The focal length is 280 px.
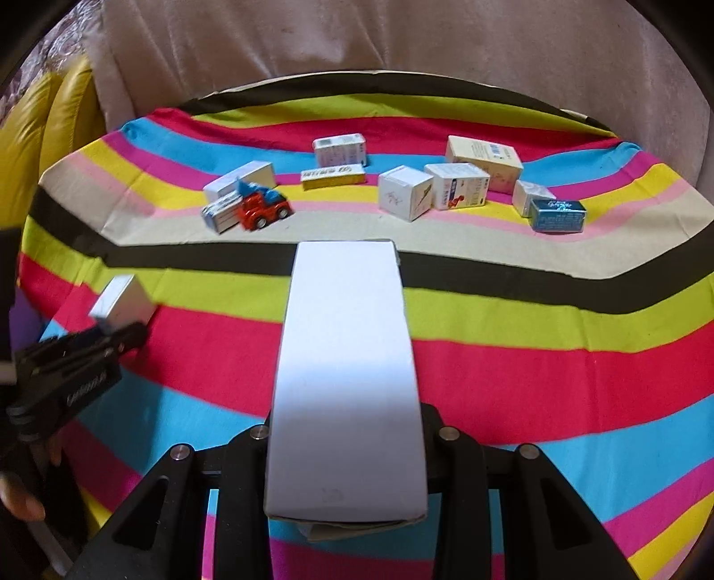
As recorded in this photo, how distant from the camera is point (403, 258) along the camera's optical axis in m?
0.222

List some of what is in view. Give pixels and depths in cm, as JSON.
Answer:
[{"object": "silver box", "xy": [120, 301], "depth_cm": 15.2}, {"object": "long white box", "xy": [346, 357], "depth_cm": 7.6}, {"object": "dark blue box", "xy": [557, 215], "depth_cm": 22.8}]

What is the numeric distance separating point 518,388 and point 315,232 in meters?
0.214

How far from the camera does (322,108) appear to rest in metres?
0.346

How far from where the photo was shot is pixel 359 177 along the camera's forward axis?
31.5 centimetres

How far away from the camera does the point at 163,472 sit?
5.3cm

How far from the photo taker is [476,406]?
139 mm

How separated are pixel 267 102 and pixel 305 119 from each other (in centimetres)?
7.8

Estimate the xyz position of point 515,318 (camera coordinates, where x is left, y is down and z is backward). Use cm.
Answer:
(-12.0, 0.8, -17.6)

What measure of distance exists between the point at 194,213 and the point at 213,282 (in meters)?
0.165

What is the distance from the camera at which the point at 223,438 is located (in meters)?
0.131

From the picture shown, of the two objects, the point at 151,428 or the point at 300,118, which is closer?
the point at 151,428

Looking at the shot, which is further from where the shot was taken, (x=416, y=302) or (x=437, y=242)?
(x=437, y=242)

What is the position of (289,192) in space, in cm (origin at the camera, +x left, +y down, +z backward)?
(7.7, -14.3, -31.6)

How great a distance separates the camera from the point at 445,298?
0.628 feet

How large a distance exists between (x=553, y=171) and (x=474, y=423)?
0.383 meters

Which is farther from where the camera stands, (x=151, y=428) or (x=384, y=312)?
(x=151, y=428)

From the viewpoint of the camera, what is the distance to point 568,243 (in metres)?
0.235
